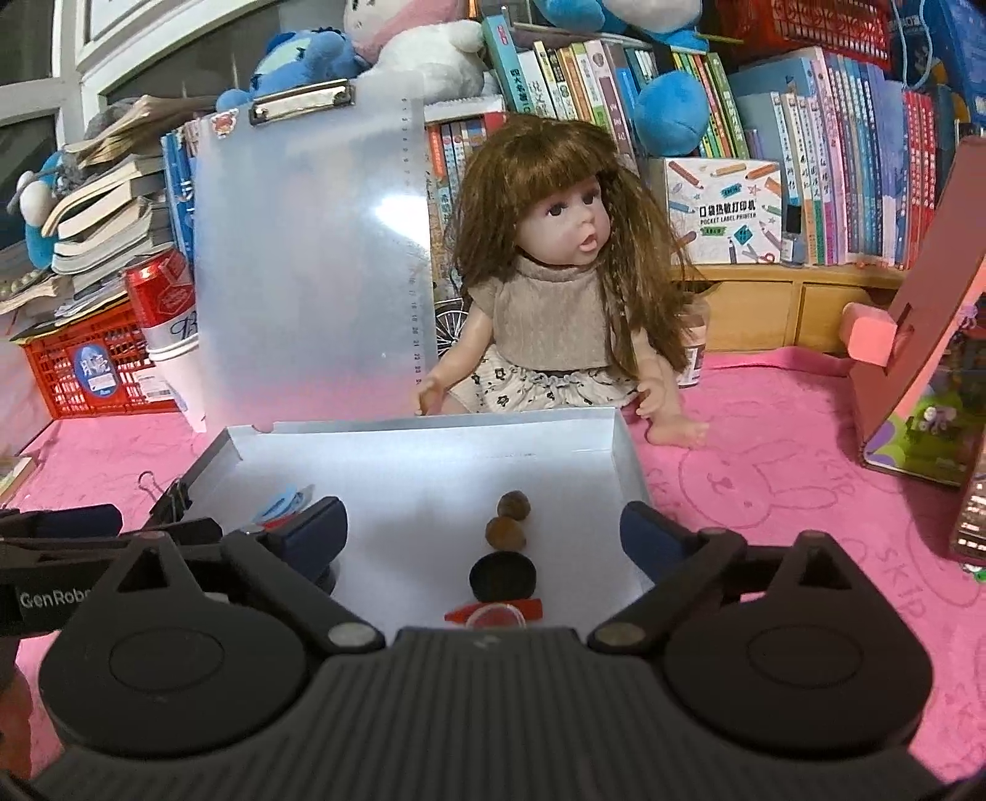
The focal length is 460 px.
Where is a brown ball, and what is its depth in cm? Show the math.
Pixel: (505, 532)
Edge pixels: (485, 533), (524, 533)
Span in the image = 524 − 485 = 39 px
Actual span ≈ 2.1 cm
Depth = focal length × actual span / span in the image = 460 × 2.1 / 39 = 24.8 cm
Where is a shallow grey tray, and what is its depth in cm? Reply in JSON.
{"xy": [419, 488], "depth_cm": 29.1}
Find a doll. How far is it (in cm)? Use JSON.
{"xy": [559, 246], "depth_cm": 28.6}
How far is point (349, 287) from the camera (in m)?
0.362
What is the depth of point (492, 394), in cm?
37.3
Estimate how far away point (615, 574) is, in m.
0.217
